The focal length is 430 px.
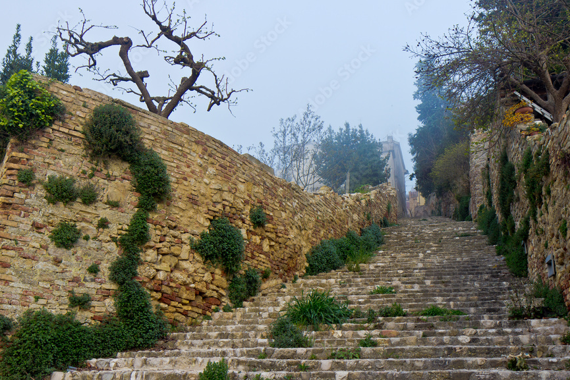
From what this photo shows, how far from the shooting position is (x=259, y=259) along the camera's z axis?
952cm

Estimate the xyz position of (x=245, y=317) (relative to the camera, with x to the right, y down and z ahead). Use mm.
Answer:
(-728, 2348, 7975)

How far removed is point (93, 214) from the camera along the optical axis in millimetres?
7155

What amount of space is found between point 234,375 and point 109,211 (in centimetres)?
361

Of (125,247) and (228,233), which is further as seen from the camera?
(228,233)

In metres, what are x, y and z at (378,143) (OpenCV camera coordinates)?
(7.32, -3.66, 33.53)

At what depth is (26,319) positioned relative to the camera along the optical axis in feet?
19.6

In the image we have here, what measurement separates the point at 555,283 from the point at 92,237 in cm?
720

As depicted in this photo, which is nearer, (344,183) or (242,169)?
(242,169)

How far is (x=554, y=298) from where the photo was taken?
617 centimetres

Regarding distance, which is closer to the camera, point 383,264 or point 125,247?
point 125,247

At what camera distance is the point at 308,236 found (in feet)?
38.2

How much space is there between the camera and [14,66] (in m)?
13.6

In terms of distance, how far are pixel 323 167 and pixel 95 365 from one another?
82.3 feet

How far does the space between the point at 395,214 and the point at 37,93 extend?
18.1m

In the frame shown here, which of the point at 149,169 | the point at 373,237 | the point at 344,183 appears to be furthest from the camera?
the point at 344,183

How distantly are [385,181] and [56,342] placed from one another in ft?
87.6

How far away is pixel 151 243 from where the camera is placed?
757cm

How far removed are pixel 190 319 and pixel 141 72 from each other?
732cm

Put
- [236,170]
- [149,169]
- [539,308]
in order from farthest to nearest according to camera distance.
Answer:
[236,170] → [149,169] → [539,308]

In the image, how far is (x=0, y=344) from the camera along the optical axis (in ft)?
18.9

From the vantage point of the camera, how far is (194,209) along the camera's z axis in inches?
331

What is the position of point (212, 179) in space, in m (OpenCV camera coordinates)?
(-1.50, -0.22, 8.94)
